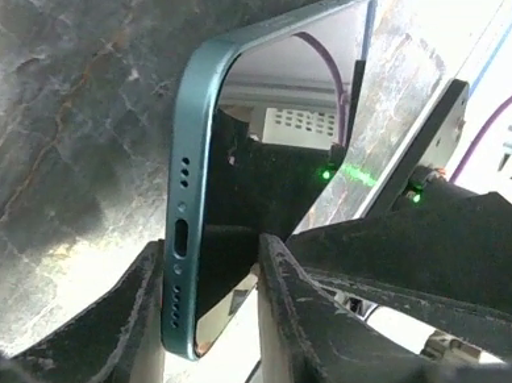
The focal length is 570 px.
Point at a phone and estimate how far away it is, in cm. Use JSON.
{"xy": [270, 87], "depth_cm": 12.7}
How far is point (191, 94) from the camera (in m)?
0.102
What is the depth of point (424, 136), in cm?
36.6
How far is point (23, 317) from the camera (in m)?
0.136
